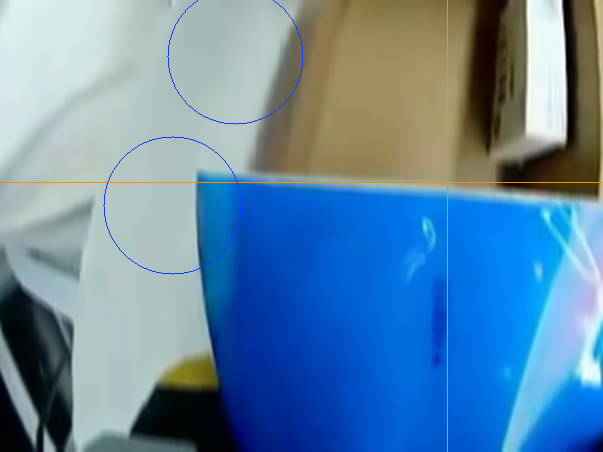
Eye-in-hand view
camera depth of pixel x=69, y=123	262 mm
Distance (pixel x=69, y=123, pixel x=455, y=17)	311 mm
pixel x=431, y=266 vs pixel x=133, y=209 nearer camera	pixel x=431, y=266
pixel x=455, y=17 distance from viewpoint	251 mm
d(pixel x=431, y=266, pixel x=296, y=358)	29 mm
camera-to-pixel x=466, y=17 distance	250 mm
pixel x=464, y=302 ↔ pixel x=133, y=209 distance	256 mm
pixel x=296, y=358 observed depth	68 mm
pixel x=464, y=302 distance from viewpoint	59 mm
